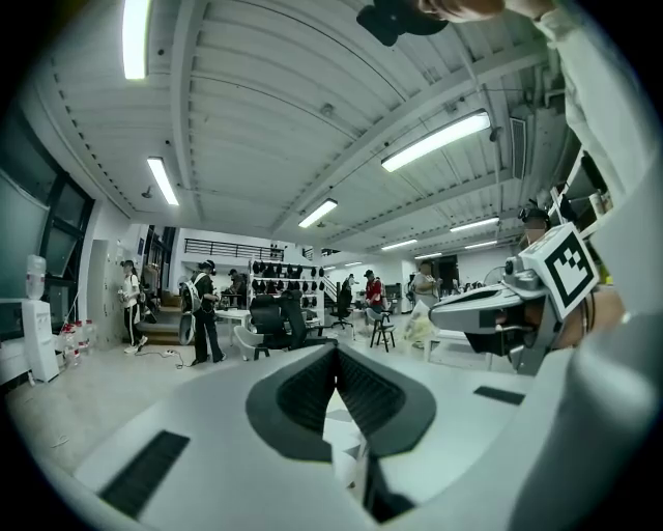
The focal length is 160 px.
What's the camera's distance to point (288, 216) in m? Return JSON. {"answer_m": 3.15}
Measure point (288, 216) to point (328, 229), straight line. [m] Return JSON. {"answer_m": 1.43}
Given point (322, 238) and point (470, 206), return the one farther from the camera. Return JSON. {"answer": "point (322, 238)"}
